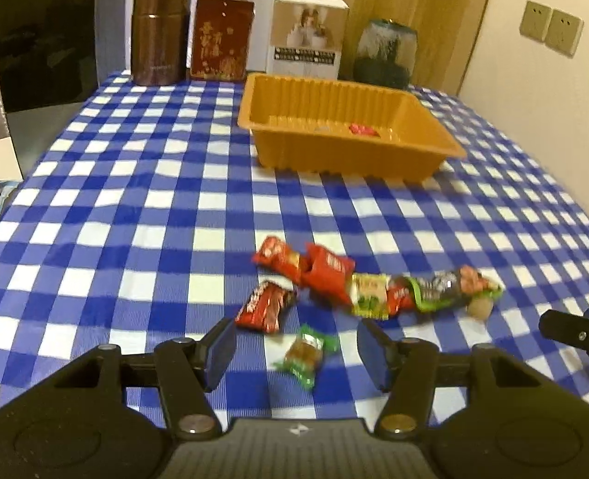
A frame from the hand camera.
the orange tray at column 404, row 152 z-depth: 15 in
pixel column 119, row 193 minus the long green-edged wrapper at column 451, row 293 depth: 3 in
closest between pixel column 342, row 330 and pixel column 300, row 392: pixel column 300, row 392
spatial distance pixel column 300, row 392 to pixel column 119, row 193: 11 in
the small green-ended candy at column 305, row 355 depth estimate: 9 in
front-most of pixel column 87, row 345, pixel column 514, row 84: pixel column 87, row 345
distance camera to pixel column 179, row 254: 11 in
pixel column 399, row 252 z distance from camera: 13 in
